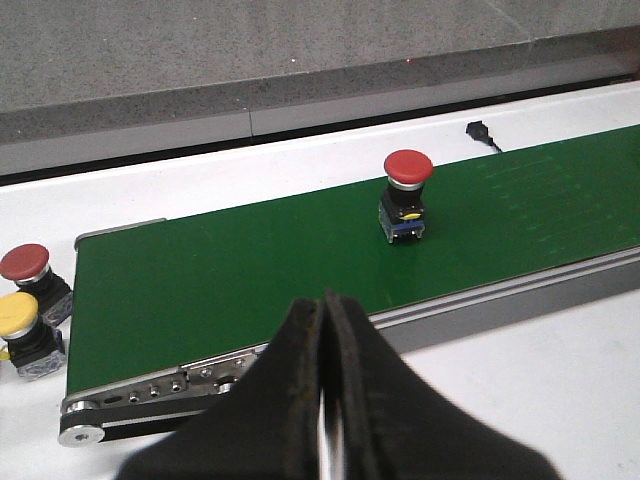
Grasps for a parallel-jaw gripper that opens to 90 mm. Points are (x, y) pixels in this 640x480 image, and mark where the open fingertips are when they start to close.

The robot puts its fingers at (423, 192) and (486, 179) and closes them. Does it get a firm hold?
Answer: No

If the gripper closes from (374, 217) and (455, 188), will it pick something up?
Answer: Yes

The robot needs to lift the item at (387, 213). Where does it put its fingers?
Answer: [[369, 187], [442, 198]]

